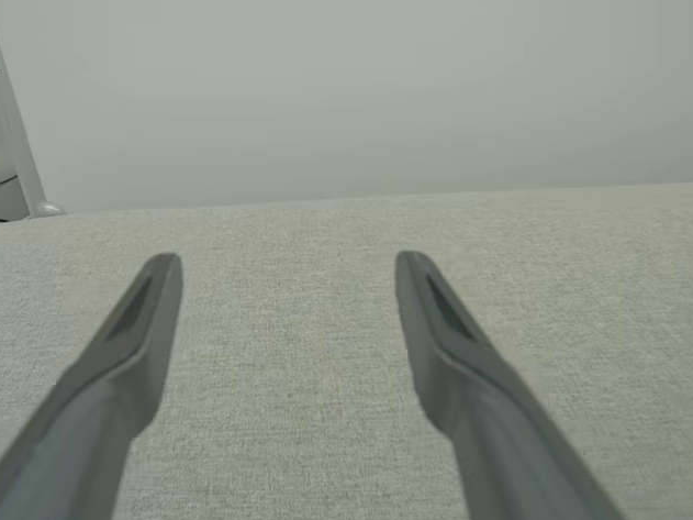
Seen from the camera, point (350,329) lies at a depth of 30 centimeters.
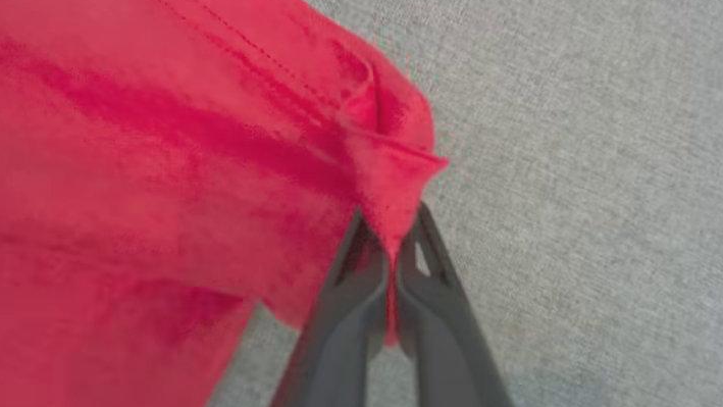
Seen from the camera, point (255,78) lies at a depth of 14 centimeters.
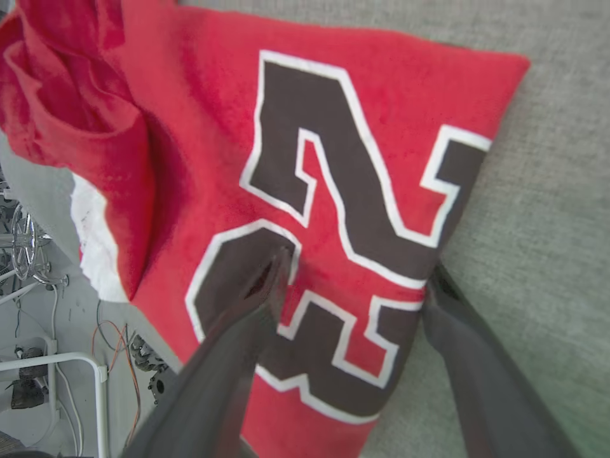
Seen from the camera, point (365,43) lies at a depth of 8 centimeters.
